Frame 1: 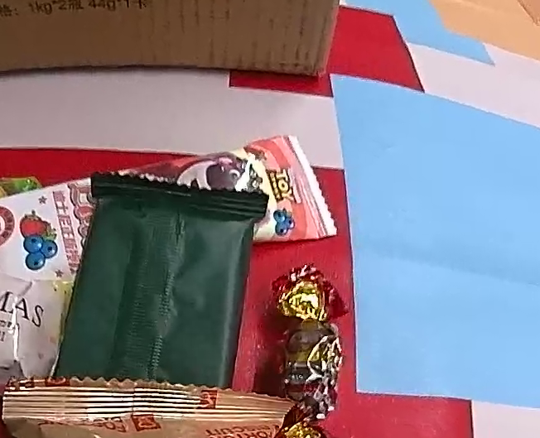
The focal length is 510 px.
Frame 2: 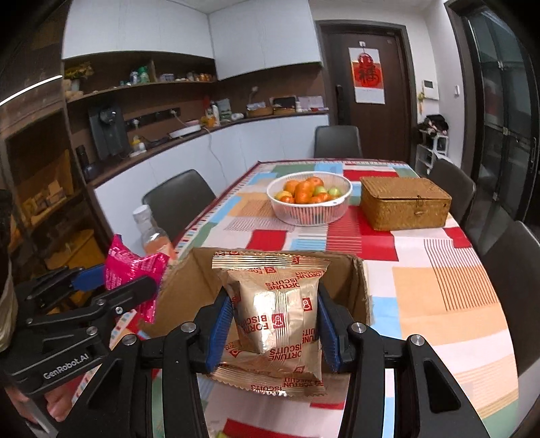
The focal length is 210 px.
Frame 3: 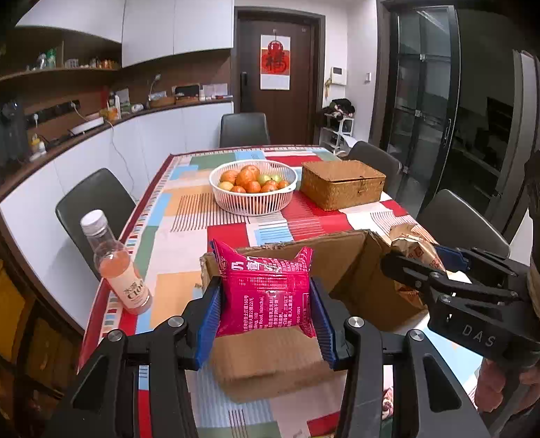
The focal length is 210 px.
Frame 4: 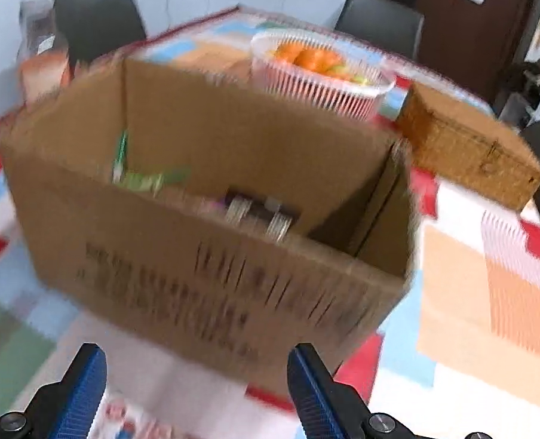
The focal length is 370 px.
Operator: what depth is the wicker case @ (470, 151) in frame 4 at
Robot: around 19.7 in
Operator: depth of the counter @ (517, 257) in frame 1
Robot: around 7.5 in
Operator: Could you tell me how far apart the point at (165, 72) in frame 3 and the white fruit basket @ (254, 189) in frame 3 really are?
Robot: around 77.1 in
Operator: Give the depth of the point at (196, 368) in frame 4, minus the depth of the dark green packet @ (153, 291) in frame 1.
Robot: 4.6 in
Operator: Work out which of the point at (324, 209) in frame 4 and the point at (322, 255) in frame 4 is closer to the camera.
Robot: the point at (322, 255) in frame 4
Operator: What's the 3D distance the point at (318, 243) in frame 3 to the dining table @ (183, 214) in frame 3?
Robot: around 17.1 in
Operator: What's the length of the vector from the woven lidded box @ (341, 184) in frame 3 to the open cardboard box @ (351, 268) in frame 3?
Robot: around 12.1 in
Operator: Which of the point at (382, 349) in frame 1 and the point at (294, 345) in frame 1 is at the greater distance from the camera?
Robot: the point at (382, 349) in frame 1
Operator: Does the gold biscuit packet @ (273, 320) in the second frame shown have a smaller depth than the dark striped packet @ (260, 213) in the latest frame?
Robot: yes
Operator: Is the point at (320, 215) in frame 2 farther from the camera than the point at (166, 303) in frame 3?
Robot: yes
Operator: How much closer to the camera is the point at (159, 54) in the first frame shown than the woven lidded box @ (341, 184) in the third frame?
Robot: 13.5 in
